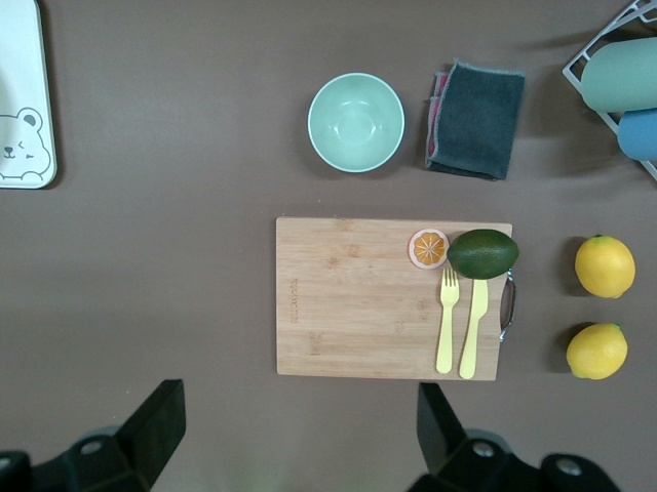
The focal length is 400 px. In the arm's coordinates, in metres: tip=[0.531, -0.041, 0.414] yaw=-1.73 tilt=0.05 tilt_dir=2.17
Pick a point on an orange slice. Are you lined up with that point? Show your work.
Orange slice: at (427, 245)
Spot straight below the gripper: (331, 246)
Error right in the picture ~ 0.134 m
Error up in the picture ~ 0.001 m
Picture right, in the arm's axes = (cos(yaw), sin(yaw)) = (cos(-1.73), sin(-1.73)) = (-0.159, -0.987)
Picture up, in the arm's axes = (-sin(yaw), cos(yaw)) = (0.987, -0.159)
Move = error right * picture right + error up * picture up = 0.134 * (-0.159, -0.987) + 0.001 * (0.987, -0.159) = (-0.020, -0.132) m
Target = tip + move = (0.531, -0.041) + (-0.020, -0.132) = (0.511, -0.173) m
Distance to move = sqrt((-0.020)**2 + (-0.132)**2) = 0.134 m
Lined up (within 0.02 m)? 0.134 >= 0.02, so no
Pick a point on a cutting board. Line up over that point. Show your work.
Cutting board: at (359, 312)
Spot straight below the gripper: (331, 246)
Error right in the picture ~ 0.040 m
Error up in the picture ~ -0.098 m
Picture right, in the arm's axes = (cos(yaw), sin(yaw)) = (cos(-1.73), sin(-1.73)) = (-0.159, -0.987)
Picture up, in the arm's axes = (-sin(yaw), cos(yaw)) = (0.987, -0.159)
Move = error right * picture right + error up * picture up = 0.040 * (-0.159, -0.987) + (-0.098) * (0.987, -0.159) = (-0.103, -0.024) m
Target = tip + move = (0.531, -0.041) + (-0.103, -0.024) = (0.428, -0.065) m
Distance to move = sqrt((-0.103)**2 + (-0.024)**2) = 0.106 m
Lined up to begin with (within 0.02 m)? 0.106 >= 0.02, so no
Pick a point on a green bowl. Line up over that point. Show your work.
Green bowl: at (356, 113)
Spot straight below the gripper: (331, 246)
Error right in the picture ~ 0.036 m
Error up in the picture ~ 0.180 m
Picture right, in the arm's axes = (cos(yaw), sin(yaw)) = (cos(-1.73), sin(-1.73)) = (-0.159, -0.987)
Picture up, in the arm's axes = (-sin(yaw), cos(yaw)) = (0.987, -0.159)
Move = error right * picture right + error up * picture up = 0.036 * (-0.159, -0.987) + 0.180 * (0.987, -0.159) = (0.172, -0.064) m
Target = tip + move = (0.531, -0.041) + (0.172, -0.064) = (0.703, -0.105) m
Distance to move = sqrt(0.172**2 + (-0.064)**2) = 0.184 m
Lined up to begin with (within 0.02 m)? 0.184 >= 0.02, so no
